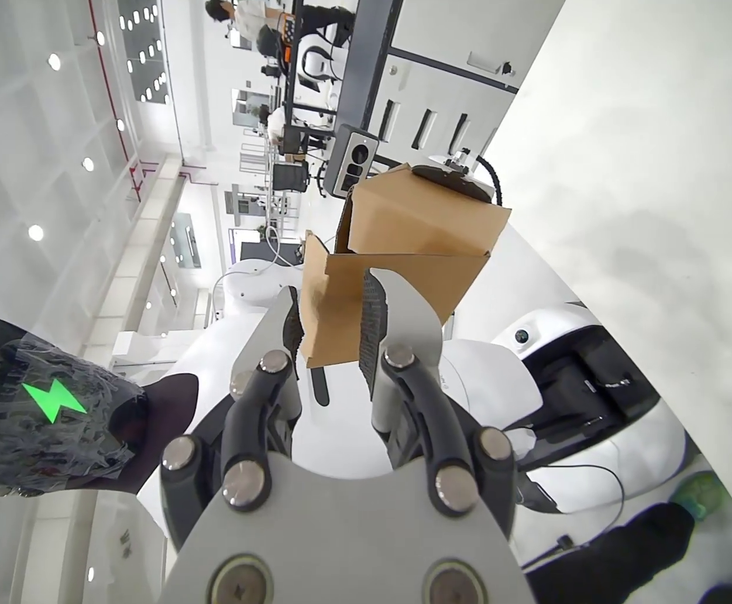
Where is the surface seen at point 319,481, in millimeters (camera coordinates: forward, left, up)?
(61, 10, -39)

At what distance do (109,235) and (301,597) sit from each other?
651.3cm

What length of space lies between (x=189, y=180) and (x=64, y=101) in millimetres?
2563

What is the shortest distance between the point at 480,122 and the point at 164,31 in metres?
6.507

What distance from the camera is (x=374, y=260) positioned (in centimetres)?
13.3

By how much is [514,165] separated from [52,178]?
18.603ft

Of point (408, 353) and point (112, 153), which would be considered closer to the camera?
point (408, 353)

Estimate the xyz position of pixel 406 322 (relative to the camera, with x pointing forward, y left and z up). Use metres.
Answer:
(0.097, -0.013, -0.007)

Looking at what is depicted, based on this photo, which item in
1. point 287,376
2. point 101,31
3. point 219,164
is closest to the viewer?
point 287,376

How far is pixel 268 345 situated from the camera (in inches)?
3.64

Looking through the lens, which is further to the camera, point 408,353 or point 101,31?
point 101,31

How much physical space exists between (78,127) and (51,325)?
304.9 cm

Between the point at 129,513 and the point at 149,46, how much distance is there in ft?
26.098

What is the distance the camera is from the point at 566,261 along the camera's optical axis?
52.2 centimetres

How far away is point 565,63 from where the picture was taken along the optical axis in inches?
19.40

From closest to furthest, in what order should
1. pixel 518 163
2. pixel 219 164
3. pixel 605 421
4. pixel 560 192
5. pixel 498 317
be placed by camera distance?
pixel 560 192 → pixel 518 163 → pixel 605 421 → pixel 498 317 → pixel 219 164

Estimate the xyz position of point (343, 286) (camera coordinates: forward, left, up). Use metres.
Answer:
(0.135, 0.012, 0.007)

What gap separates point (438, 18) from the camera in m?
0.700

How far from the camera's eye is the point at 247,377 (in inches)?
3.28

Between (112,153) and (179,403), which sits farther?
(112,153)

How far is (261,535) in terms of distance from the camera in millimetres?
51

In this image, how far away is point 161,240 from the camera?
513.0 cm

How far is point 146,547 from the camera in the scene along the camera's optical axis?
3.976m
